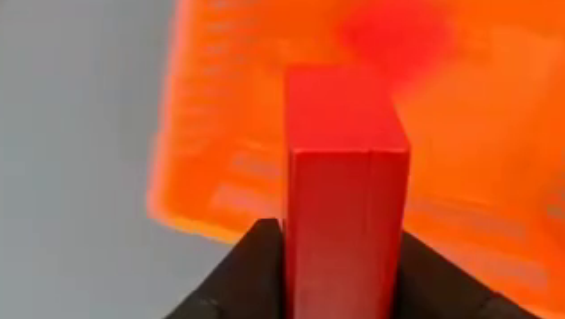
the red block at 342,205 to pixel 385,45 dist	14.7 centimeters
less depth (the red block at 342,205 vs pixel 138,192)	The red block at 342,205
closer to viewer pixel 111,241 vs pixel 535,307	Pixel 535,307
